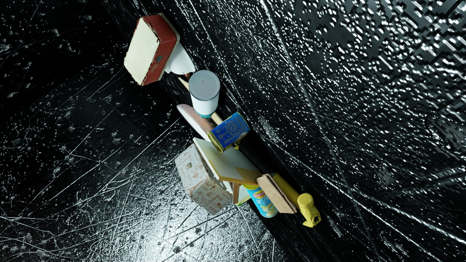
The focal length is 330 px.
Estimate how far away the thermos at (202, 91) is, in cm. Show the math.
Edges: (204, 70), (204, 118)
Physical span across the view ≈ 11.5 cm
Span in the image = 118 - 70 = 48 px
Depth = focal length · physical span / span in the image = 330 · 11.5 / 48 = 79.1 cm
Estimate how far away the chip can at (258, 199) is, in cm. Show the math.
Edges: (249, 184), (271, 217)
Physical span across the view ≈ 12.8 cm
Span in the image = √((271 - 249)² + (217 - 184)²) = 40 px
Depth = focal length · physical span / span in the image = 330 · 12.8 / 40 = 105.6 cm
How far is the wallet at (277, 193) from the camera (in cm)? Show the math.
Edges: (262, 174), (292, 213)
Physical span across the view ≈ 11.0 cm
Span in the image = √((292 - 262)² + (213 - 174)²) = 49 px
Depth = focal length · physical span / span in the image = 330 · 11.0 / 49 = 74.1 cm
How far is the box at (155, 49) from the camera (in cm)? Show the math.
Edges: (166, 17), (135, 81)
Physical span across the view ≈ 17.0 cm
Span in the image = √((166 - 135)² + (81 - 17)²) = 71 px
Depth = focal length · physical span / span in the image = 330 · 17.0 / 71 = 79.0 cm
